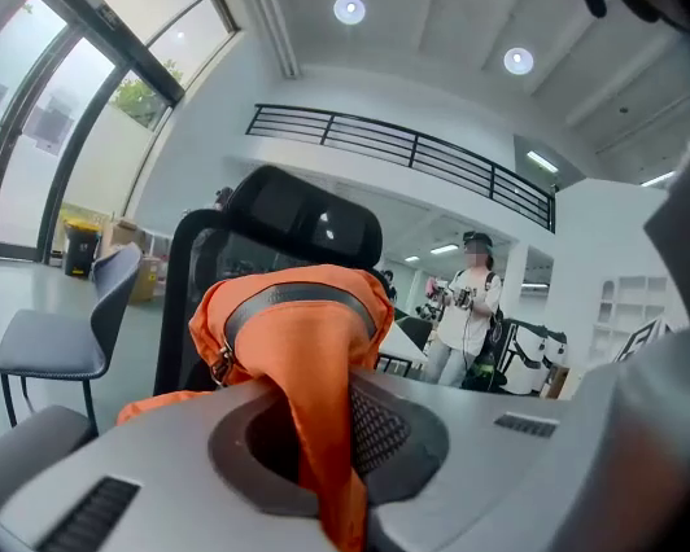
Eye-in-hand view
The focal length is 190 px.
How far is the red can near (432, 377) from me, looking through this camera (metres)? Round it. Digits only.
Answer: red can not visible
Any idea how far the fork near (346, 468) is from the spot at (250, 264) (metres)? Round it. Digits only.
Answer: fork not visible
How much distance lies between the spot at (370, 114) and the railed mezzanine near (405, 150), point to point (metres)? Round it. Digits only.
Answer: 0.9
